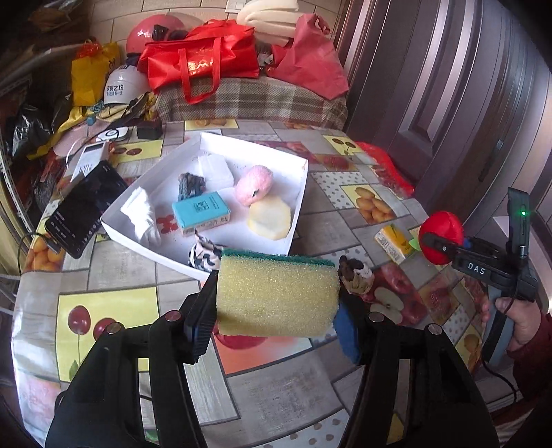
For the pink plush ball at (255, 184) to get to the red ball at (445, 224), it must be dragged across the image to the right.
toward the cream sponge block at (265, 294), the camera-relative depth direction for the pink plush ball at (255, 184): closer
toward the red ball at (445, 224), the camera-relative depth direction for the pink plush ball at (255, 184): closer
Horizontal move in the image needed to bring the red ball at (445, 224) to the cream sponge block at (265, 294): left.
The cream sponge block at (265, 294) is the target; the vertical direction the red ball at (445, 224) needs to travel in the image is down.
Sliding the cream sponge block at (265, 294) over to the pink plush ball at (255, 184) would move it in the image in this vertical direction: up.
